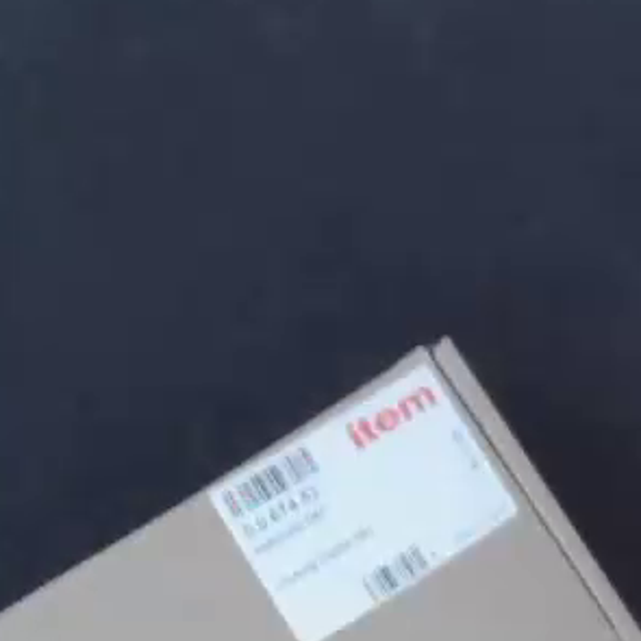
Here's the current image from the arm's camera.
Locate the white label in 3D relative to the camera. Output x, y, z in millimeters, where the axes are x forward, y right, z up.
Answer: (277, 5, -58)
